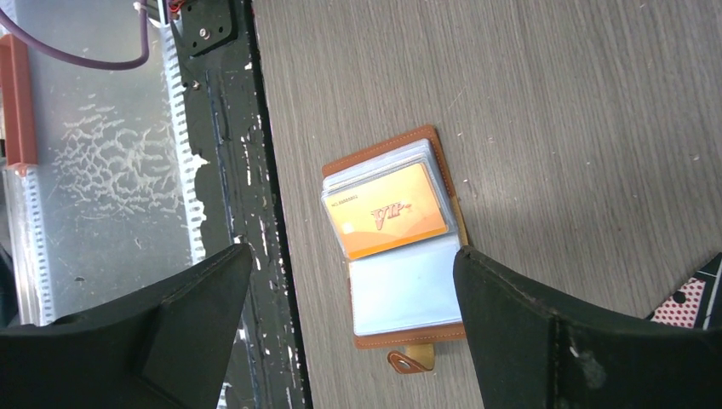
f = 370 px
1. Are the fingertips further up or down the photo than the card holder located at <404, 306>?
The fingertips are further up in the photo.
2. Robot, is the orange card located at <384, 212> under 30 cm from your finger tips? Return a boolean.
True
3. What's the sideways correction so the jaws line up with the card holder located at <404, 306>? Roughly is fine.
For the card holder located at <404, 306>: 4 cm right.
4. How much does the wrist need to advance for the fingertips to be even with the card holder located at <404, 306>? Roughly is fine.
About 4 cm along the axis.
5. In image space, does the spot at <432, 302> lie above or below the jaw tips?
In the image, the spot at <432, 302> is below the jaw tips.
